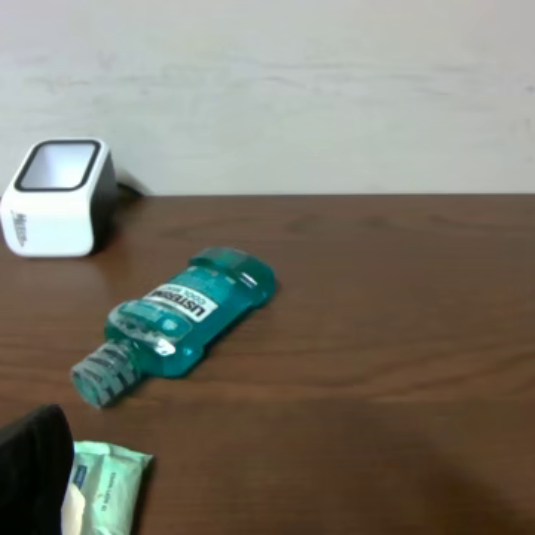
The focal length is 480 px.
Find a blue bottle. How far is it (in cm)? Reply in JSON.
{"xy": [162, 326], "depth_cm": 33.4}
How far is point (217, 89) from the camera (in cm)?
54.6
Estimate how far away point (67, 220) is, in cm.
45.7
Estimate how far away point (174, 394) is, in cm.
32.8
